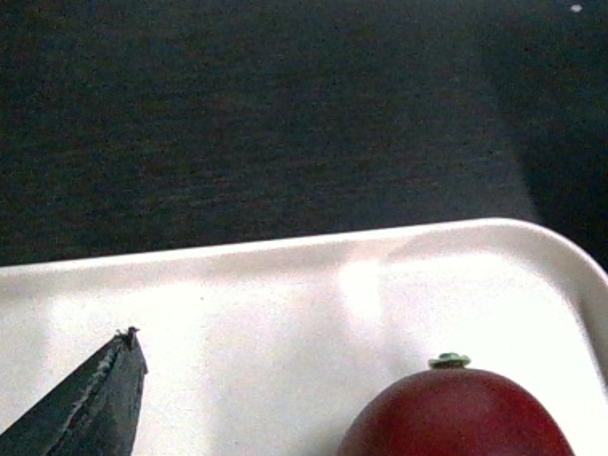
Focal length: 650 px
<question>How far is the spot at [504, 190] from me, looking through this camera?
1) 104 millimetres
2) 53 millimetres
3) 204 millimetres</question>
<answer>3</answer>
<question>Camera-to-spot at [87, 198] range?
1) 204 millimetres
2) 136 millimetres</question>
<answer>1</answer>
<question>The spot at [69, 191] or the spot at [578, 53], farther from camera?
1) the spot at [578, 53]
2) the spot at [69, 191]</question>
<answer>1</answer>
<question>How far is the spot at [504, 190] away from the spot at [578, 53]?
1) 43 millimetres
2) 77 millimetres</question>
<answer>2</answer>
